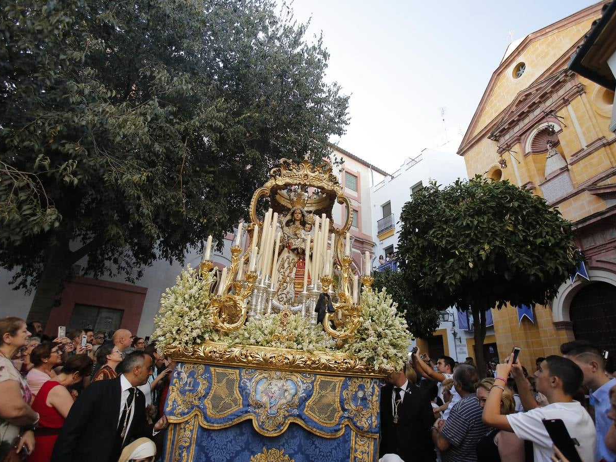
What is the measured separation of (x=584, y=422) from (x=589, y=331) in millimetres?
10032

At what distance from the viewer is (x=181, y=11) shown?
769cm

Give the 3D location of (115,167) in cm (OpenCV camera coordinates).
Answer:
(-365, -121, 655)

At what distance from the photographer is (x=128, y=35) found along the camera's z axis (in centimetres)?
741

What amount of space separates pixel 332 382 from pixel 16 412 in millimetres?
2410

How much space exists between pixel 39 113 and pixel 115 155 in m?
1.37

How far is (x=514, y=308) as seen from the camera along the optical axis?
11.8 meters

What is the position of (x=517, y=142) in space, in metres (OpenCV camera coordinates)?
(8.08, -3.41, 12.94)

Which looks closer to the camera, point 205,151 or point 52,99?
point 52,99

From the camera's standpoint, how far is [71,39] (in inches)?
243

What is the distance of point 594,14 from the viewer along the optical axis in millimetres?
11302

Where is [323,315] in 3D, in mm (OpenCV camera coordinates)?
(192, 1025, 4125)

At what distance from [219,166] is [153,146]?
84.4 inches

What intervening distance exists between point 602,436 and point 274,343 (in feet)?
8.87

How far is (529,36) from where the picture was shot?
1323cm

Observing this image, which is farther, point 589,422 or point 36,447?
point 36,447

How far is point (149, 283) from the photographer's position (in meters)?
12.3

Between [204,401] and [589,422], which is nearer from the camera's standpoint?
[589,422]

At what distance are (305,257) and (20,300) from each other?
34.1 ft

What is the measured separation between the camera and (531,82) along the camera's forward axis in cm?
1288

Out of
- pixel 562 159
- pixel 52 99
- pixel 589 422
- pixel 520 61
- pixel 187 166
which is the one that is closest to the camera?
pixel 589 422

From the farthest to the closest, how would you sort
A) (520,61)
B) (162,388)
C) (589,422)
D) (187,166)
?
(520,61), (187,166), (162,388), (589,422)

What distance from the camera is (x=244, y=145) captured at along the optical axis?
8.36m
